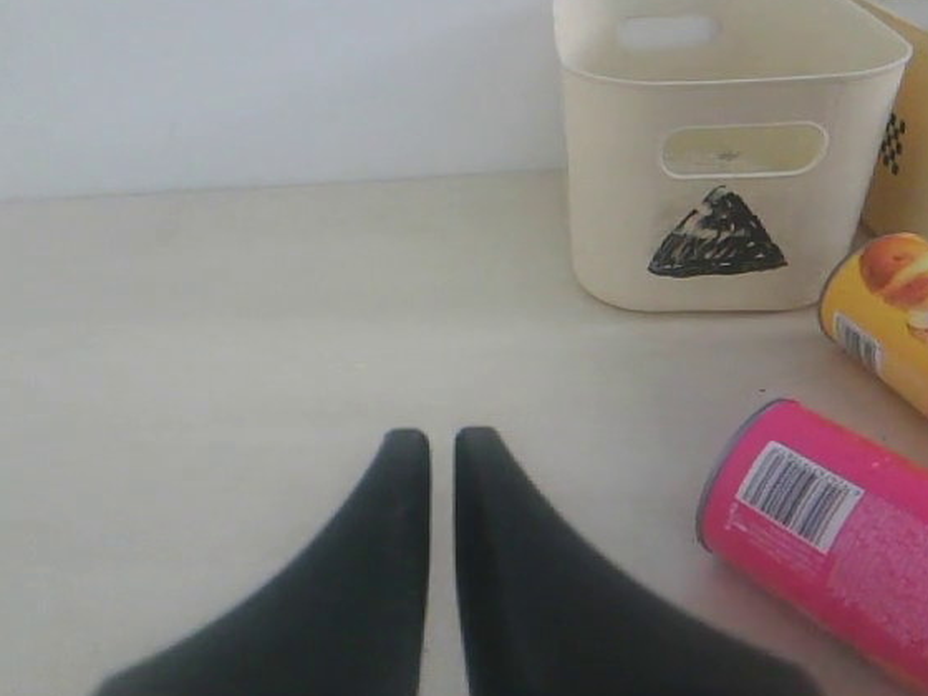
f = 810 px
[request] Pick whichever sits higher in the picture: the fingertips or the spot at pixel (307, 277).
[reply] the spot at pixel (307, 277)
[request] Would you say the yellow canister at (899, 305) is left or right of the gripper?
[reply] right
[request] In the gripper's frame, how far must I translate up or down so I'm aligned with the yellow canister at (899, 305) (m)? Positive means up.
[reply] -0.065
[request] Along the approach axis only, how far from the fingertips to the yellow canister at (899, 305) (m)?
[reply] 0.253
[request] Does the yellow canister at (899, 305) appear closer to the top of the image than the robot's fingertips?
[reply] yes
